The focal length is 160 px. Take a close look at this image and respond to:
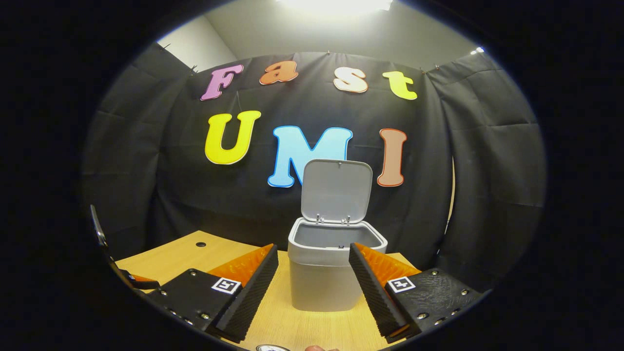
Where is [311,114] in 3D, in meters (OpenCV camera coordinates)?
(-0.011, -0.326, 0.626)

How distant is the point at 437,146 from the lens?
583mm

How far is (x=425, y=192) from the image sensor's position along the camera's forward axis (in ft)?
2.054

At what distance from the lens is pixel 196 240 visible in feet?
1.834

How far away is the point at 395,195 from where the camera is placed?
0.656 metres

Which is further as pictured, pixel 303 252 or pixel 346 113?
pixel 346 113

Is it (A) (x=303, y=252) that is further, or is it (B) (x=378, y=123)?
(B) (x=378, y=123)

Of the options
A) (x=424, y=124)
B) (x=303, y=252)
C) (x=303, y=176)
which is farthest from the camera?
(x=424, y=124)

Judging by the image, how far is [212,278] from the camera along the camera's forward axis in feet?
0.198

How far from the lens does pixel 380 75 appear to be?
62.6cm

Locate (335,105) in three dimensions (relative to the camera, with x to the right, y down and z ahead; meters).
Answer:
(0.097, -0.385, 0.625)

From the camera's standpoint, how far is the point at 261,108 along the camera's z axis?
62.8 centimetres

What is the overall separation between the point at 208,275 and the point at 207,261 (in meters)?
0.570

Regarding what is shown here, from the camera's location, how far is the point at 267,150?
62.8 centimetres

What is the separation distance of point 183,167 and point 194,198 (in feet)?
0.653

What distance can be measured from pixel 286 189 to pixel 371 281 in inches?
22.62

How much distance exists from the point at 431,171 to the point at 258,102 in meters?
0.940

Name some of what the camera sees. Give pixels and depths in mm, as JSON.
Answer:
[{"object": "raised lid", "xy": [336, 190], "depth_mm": 416}]
